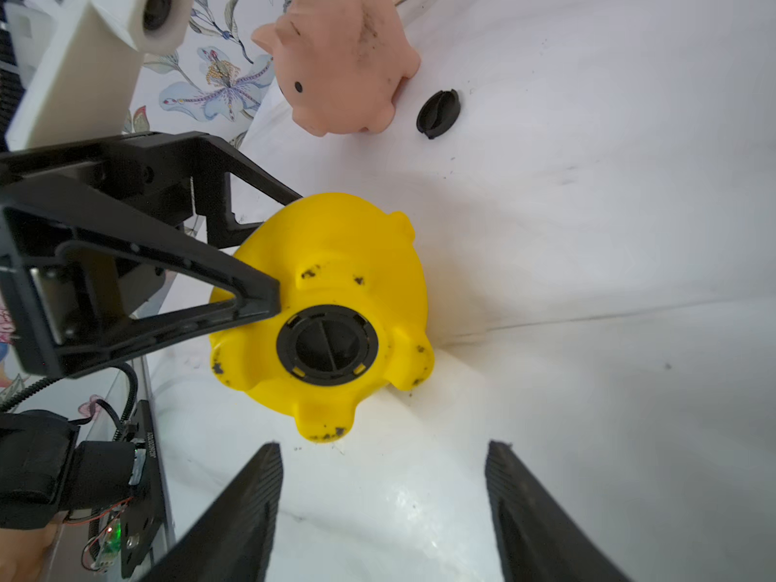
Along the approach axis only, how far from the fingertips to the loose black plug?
~20.4 centimeters.
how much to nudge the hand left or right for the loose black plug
Right: 4.0 centimeters.
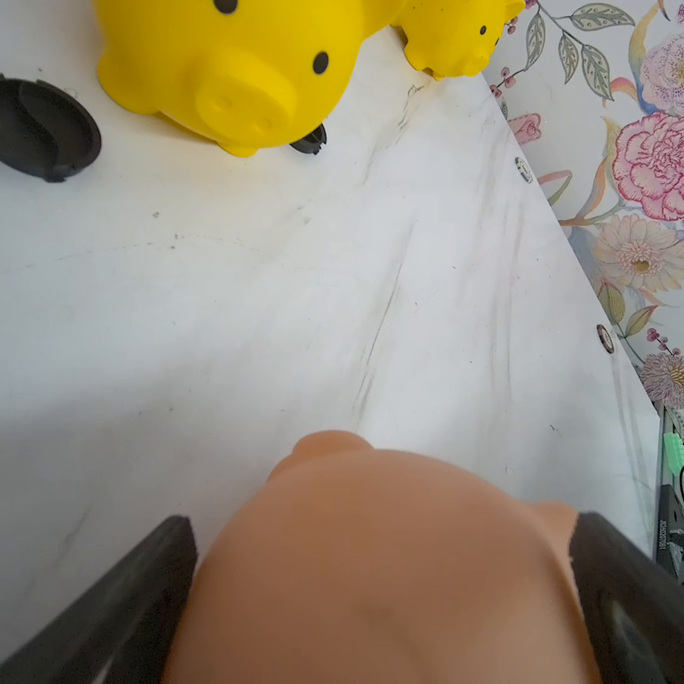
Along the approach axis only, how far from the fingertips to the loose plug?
~8.7 centimeters.
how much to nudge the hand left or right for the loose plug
Left: 11.8 centimeters.
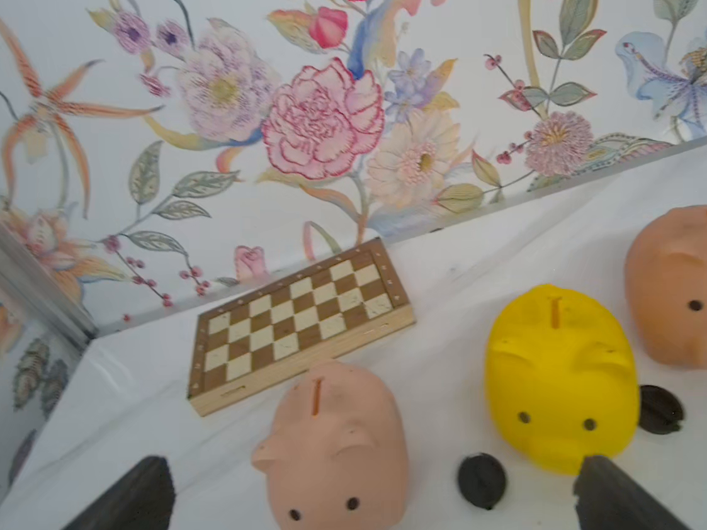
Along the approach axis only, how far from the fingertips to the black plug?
~13.7 centimeters.
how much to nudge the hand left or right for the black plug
Right: 7.6 centimeters.
